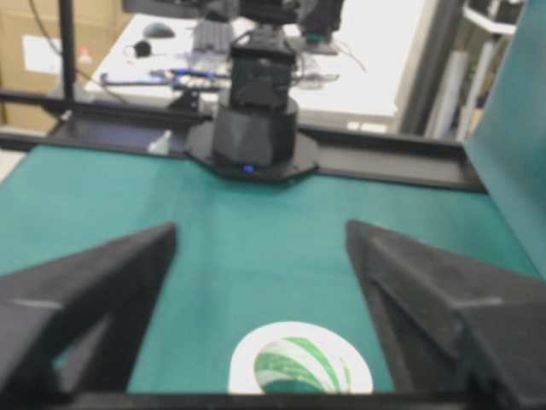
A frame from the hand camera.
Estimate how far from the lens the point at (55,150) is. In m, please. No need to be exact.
It's roughly 0.80 m from the lens.
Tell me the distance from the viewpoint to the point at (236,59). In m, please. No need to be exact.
I'd say 0.78 m.
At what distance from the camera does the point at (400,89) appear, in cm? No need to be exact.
The point at (400,89) sits about 344 cm away.
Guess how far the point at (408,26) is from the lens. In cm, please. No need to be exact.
Close to 327 cm.
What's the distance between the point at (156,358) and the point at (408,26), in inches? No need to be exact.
Straight line: 125 in.
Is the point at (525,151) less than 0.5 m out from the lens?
no
